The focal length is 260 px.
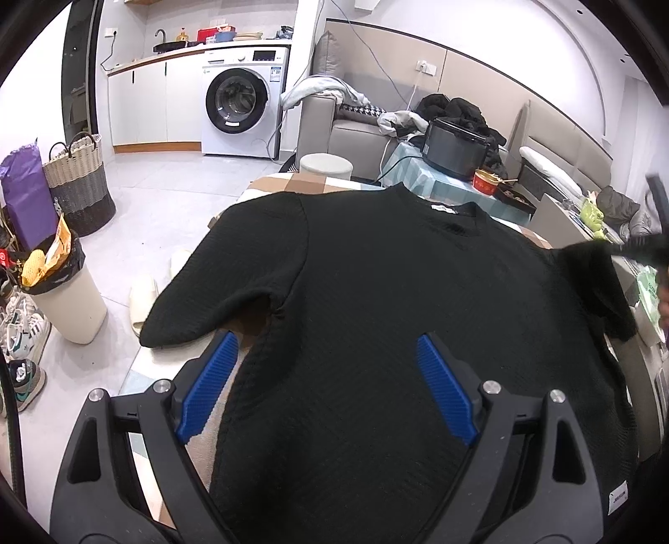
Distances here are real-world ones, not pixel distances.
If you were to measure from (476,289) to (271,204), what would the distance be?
10.70 inches

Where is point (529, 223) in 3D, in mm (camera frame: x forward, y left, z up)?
(927, -954, 192)

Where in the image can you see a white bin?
(71,301)

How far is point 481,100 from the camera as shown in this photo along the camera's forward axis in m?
1.914

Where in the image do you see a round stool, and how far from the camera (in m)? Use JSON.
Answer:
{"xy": [326, 168], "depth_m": 1.335}

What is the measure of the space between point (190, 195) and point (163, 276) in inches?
27.65

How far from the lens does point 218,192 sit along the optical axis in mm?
1456

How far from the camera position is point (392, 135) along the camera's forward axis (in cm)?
146.0

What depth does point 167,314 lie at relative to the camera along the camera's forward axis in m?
0.210

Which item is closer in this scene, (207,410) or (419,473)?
(207,410)

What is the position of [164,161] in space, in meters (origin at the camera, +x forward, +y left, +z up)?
(1.776, 1.366, 0.880)

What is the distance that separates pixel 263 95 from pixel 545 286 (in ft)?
6.123

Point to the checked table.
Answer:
[293, 186]

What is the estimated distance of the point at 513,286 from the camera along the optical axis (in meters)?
0.274

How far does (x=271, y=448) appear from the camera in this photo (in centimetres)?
12.4

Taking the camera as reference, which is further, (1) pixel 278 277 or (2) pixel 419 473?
(1) pixel 278 277

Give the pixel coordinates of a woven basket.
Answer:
[77, 180]

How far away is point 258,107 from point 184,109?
2.594ft

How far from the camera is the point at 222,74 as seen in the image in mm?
1420

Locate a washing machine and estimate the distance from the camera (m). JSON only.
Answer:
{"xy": [243, 109], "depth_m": 1.645}

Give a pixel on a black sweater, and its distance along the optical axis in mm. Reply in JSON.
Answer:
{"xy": [397, 272], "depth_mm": 258}

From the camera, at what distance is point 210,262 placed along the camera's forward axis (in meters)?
0.251

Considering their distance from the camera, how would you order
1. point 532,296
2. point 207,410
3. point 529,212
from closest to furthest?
point 207,410
point 532,296
point 529,212
